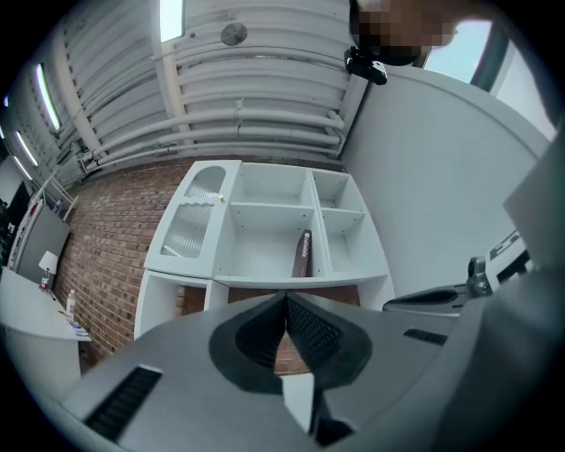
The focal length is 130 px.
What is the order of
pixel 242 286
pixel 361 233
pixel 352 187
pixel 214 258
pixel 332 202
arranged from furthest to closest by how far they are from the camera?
pixel 332 202
pixel 352 187
pixel 361 233
pixel 242 286
pixel 214 258

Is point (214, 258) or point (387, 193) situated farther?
point (387, 193)

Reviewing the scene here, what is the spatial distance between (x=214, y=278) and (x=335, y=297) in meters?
0.63

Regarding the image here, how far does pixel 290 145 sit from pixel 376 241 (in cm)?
115.7

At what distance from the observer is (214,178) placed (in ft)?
2.04

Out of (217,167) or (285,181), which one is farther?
(285,181)

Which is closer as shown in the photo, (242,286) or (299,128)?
(242,286)

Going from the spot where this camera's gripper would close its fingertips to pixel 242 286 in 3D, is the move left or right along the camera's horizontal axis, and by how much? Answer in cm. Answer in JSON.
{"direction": "left", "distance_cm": 19.0}

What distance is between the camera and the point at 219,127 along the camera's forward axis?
1.05 m

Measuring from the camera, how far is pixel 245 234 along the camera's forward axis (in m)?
0.75

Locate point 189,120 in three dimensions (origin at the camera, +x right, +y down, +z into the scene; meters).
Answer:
(-0.875, -0.989, 0.890)

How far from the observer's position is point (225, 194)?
0.56 m

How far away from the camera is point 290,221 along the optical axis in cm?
66.9

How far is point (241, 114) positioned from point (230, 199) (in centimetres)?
92.0

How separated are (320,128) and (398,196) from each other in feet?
3.58

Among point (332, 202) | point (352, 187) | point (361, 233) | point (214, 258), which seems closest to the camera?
point (214, 258)

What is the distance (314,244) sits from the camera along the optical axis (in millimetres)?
568

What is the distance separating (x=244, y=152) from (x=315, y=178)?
37.33 inches

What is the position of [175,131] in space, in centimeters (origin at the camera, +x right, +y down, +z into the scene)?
(-125.7, -111.1, 109.4)

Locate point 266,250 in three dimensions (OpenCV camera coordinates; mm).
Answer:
(-94, 132, 718)

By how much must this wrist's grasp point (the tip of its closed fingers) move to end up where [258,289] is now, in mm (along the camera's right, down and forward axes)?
(-139, 275, 540)

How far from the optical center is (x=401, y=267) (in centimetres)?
66.8

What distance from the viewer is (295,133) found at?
1.08 metres

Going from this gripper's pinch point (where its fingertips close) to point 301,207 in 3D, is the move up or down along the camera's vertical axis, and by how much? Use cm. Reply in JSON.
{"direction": "up", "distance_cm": 13.6}

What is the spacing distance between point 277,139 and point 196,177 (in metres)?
0.92

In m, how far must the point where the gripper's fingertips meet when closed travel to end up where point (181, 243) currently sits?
0.51

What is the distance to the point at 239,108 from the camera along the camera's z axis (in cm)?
91.2
